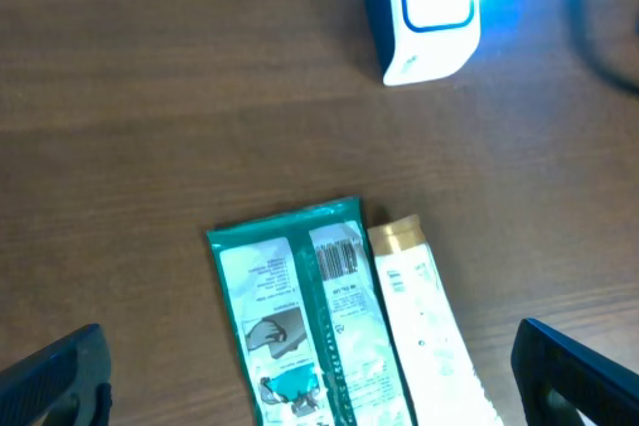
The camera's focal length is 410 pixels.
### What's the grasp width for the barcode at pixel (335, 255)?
about 3.5cm

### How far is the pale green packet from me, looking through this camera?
about 36.2cm

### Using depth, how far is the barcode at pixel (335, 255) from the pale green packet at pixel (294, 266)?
about 4.0cm

